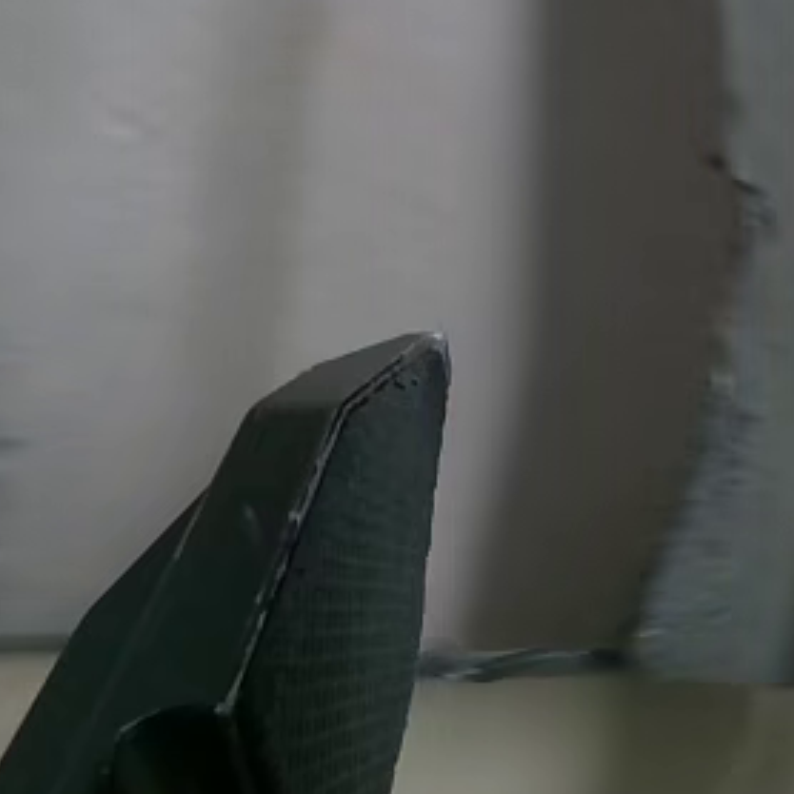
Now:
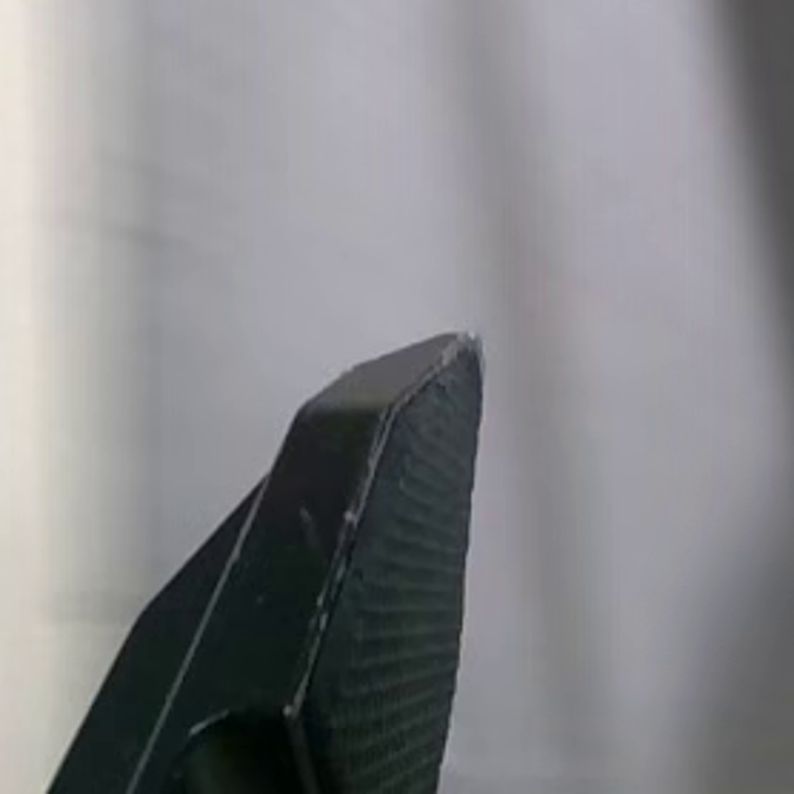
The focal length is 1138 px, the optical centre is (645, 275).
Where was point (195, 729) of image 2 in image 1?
on the gripper
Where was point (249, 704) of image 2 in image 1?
on the gripper
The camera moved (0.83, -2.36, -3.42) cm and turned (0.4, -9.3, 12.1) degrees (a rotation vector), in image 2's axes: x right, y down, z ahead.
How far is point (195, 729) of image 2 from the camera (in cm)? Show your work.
In image 1: it moves with the camera, so can't triangulate
Depth by eye ≈ 5.9 cm
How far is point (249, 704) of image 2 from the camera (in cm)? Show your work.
In image 1: it moves with the camera, so can't triangulate
Depth by eye ≈ 6.0 cm
